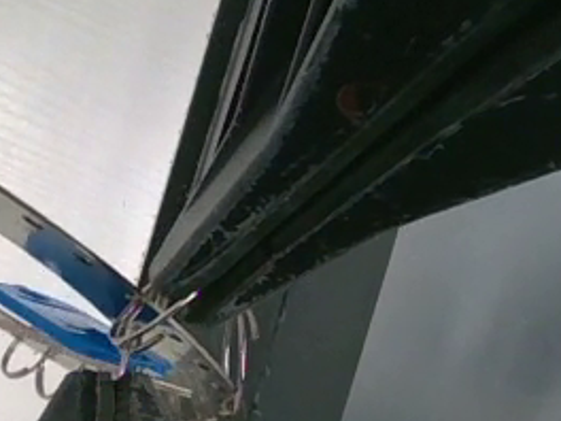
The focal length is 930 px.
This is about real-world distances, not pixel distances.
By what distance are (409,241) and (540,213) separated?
0.127 m

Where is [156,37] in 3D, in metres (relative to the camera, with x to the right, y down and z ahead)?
(-0.057, -0.078, 0.420)

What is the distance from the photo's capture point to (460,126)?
0.364 feet

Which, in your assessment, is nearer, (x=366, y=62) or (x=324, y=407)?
(x=366, y=62)

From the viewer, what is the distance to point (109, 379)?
133mm

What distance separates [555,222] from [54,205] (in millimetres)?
377

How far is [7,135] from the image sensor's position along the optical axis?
1.220 ft

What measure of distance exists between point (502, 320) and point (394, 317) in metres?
0.103

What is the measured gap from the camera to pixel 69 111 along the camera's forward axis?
39.2 cm

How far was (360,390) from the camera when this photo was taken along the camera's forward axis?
1.735 ft

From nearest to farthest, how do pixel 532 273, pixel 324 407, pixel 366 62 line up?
pixel 366 62 → pixel 324 407 → pixel 532 273

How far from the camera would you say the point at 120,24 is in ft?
1.334

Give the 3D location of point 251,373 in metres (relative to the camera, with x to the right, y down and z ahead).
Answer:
(-0.016, 0.083, 0.472)

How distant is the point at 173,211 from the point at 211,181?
0.284 meters

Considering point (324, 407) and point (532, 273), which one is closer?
point (324, 407)

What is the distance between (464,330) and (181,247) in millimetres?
472

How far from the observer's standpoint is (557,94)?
0.343 ft

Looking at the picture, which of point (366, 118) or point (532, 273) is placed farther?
point (532, 273)

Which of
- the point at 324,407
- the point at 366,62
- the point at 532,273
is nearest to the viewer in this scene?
the point at 366,62

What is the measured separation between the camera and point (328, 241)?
0.129m

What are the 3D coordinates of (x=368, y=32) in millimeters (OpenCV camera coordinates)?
(9, -19, 107)

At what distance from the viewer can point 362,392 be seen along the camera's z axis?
0.529 meters

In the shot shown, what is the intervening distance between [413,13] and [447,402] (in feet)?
1.661
